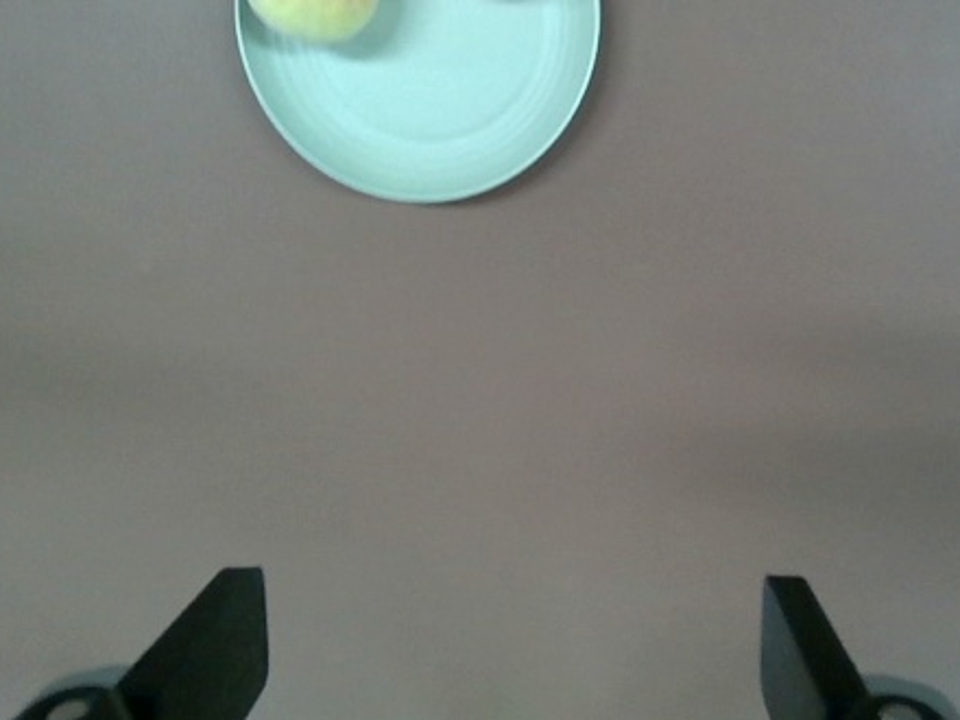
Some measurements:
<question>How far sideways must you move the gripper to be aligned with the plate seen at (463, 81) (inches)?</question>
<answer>2.3 in to the left</answer>
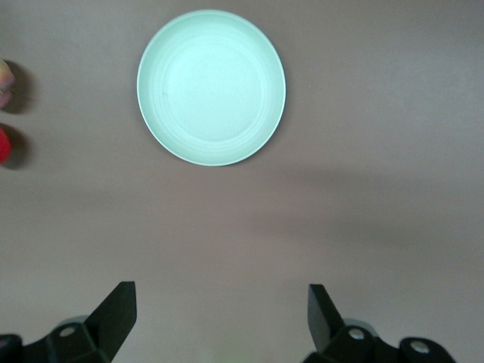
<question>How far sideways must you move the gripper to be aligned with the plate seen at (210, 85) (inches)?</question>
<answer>1.5 in to the left</answer>
